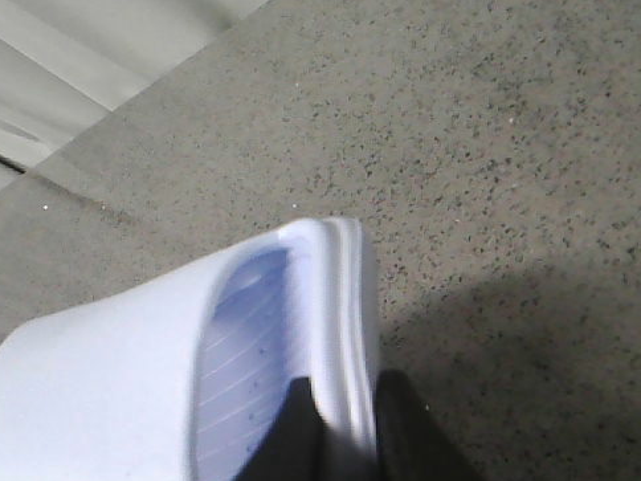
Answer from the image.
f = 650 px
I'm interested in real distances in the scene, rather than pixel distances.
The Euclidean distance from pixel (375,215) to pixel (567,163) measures 10 centimetres.
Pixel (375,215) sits 33 centimetres from the camera.
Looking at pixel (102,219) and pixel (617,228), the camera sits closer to pixel (617,228).
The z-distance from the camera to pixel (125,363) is 16 centimetres.
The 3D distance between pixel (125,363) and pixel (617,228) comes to 17 centimetres.
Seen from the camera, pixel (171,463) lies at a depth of 14 centimetres.
